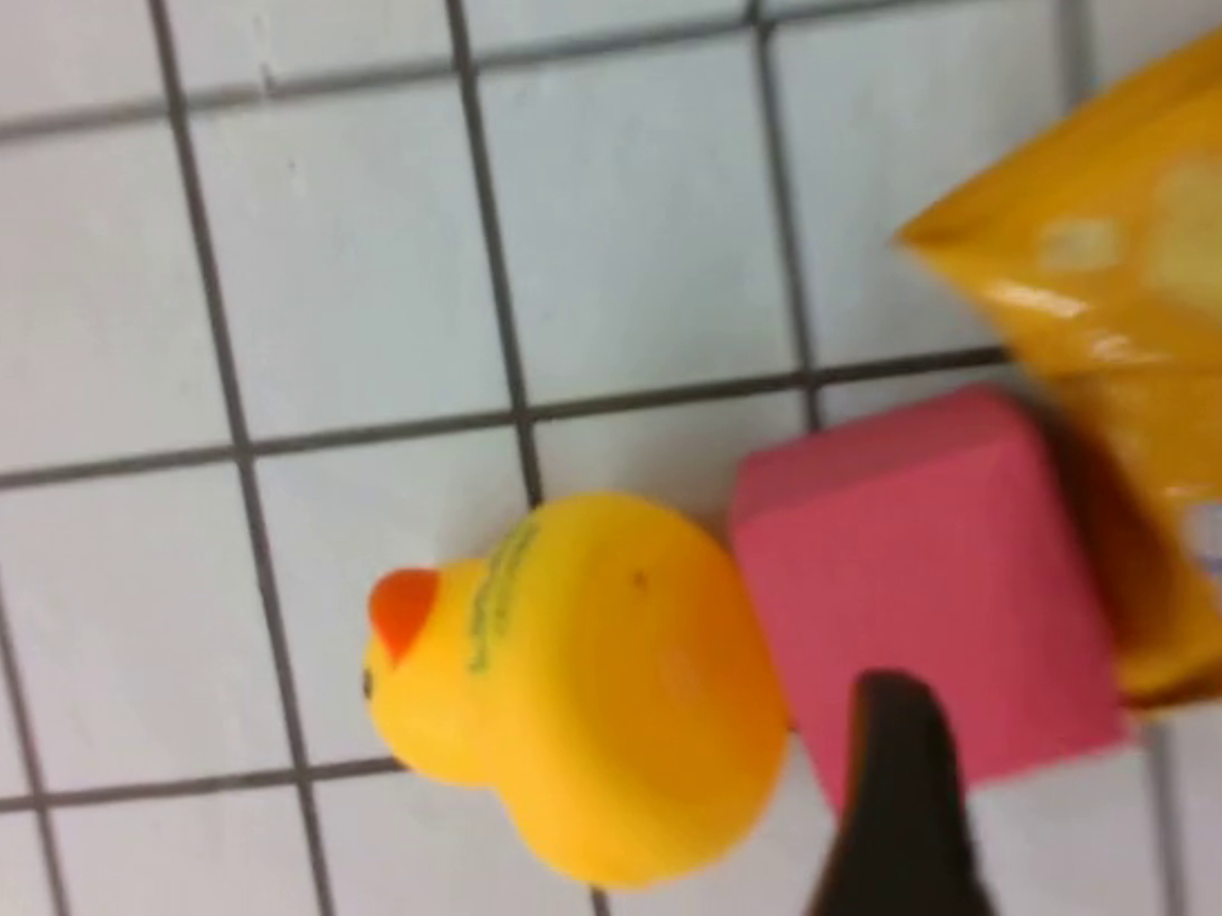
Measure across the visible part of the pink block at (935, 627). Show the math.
Physical span ≈ 4.8 cm
Edge pixels: (867, 416), (985, 780)
Span in pixels = √((985 - 867)² + (780 - 416)²) = 383 px
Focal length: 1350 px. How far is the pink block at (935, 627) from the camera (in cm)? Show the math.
Distance from the camera = focal length · physical span / span in pixels = 1350 · 4.8 / 383 = 16.9 cm
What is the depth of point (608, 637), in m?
0.155
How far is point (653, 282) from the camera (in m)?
0.184
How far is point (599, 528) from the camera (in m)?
0.164
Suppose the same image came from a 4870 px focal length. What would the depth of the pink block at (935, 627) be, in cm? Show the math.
Distance from the camera = focal length · physical span / span in pixels = 4870 · 4.8 / 383 = 61.0 cm
